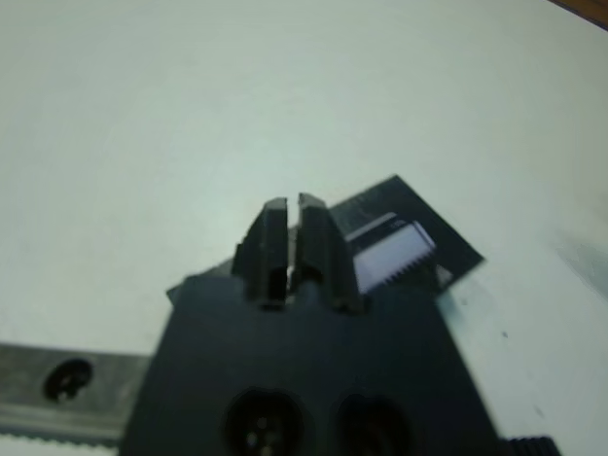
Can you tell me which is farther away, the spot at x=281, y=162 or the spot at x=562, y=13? spot at x=562, y=13
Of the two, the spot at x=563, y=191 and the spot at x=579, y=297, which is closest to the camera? spot at x=579, y=297
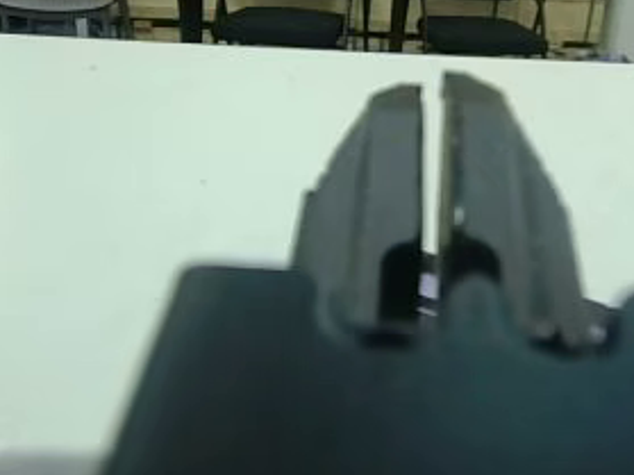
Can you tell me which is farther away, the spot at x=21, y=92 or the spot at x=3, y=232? spot at x=21, y=92
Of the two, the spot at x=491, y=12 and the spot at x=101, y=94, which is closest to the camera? spot at x=101, y=94
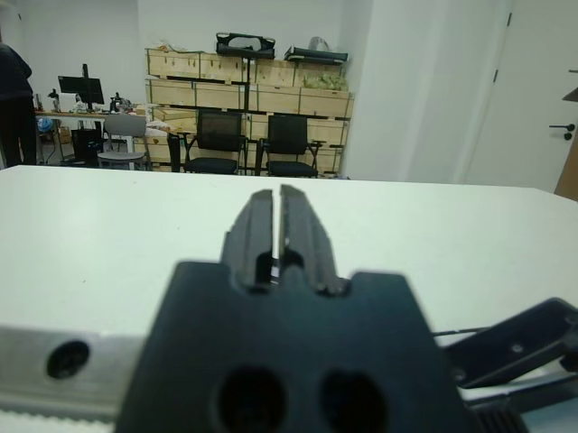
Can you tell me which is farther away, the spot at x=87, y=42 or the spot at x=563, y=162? spot at x=87, y=42
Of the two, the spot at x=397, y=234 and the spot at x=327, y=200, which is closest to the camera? spot at x=397, y=234
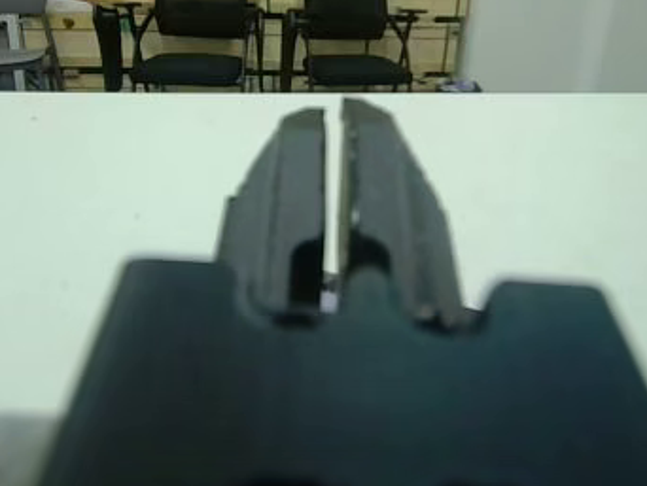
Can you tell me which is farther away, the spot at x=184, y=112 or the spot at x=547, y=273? spot at x=184, y=112
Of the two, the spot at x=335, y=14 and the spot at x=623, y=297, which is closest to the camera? spot at x=623, y=297
